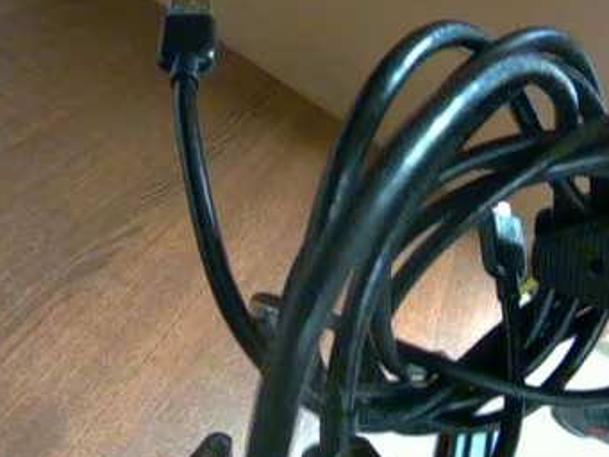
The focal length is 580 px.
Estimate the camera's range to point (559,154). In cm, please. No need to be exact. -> approx. 14 centimetres
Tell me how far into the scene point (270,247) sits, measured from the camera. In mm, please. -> approx. 566 millimetres
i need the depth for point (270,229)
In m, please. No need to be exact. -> approx. 0.58 metres
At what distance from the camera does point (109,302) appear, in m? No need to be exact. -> approx. 0.44 metres
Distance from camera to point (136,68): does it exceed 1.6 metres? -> no
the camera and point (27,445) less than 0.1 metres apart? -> no
